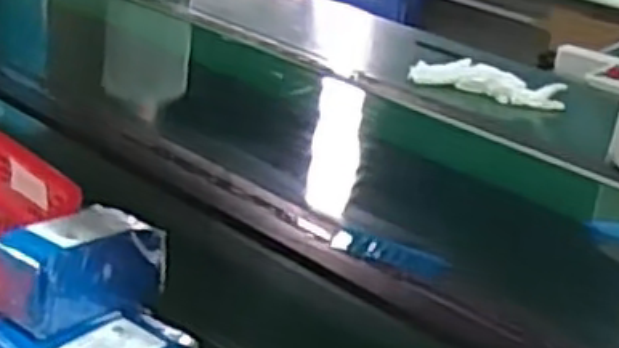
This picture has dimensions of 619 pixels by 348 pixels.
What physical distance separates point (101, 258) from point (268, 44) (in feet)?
3.231

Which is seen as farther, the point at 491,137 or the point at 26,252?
the point at 491,137

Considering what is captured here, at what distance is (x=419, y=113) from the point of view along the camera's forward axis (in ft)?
5.306

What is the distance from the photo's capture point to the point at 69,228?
73.5cm

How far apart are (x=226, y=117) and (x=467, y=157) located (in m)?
0.691

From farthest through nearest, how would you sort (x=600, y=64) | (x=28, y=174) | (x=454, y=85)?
(x=600, y=64)
(x=454, y=85)
(x=28, y=174)

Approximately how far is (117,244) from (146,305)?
6.4cm

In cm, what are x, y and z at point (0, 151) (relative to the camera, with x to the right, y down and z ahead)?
(-27.7, -2.0, 86.5)

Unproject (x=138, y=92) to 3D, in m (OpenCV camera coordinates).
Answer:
(-0.361, -0.173, 2.030)

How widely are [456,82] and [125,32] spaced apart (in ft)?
2.423

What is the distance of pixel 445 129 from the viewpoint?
5.339ft

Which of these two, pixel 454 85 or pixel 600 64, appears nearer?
pixel 454 85

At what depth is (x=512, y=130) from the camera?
1563mm

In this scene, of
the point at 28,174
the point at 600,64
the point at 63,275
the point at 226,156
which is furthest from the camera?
the point at 226,156

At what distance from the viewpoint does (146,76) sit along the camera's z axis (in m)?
2.005

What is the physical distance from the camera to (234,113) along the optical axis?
2.110 metres

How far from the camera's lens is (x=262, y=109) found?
2143mm

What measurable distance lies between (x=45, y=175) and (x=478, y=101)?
2.966ft

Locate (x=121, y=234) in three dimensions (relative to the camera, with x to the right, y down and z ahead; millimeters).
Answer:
(-145, 46, 745)

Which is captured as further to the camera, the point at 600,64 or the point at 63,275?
the point at 600,64

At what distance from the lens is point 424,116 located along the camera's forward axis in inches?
63.96

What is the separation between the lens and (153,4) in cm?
176.8

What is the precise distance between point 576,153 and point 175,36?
86.9 centimetres
